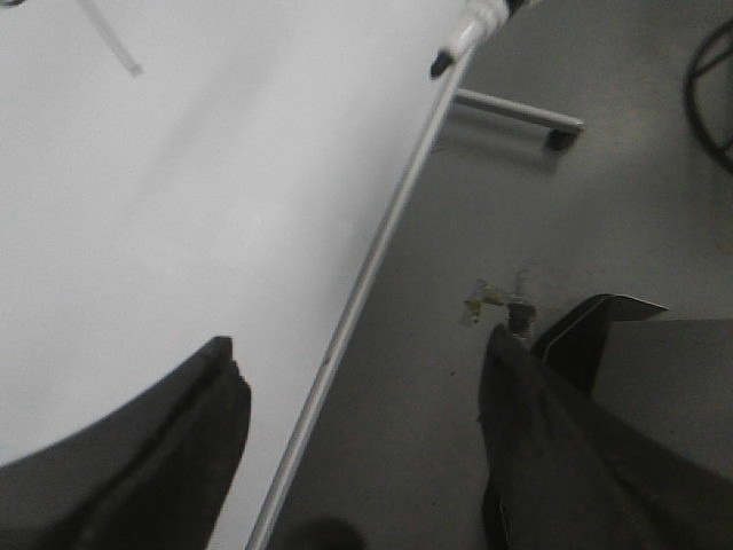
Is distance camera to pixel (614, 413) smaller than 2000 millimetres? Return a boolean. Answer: true
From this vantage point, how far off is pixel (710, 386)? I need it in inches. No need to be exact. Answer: roughly 24 inches
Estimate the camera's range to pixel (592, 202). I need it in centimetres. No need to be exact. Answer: roughly 117 centimetres
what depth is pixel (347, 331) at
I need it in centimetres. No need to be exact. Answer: roughly 45 centimetres
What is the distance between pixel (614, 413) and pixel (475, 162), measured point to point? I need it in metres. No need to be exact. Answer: roughly 0.63 metres
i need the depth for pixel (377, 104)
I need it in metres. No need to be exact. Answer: roughly 0.45 metres
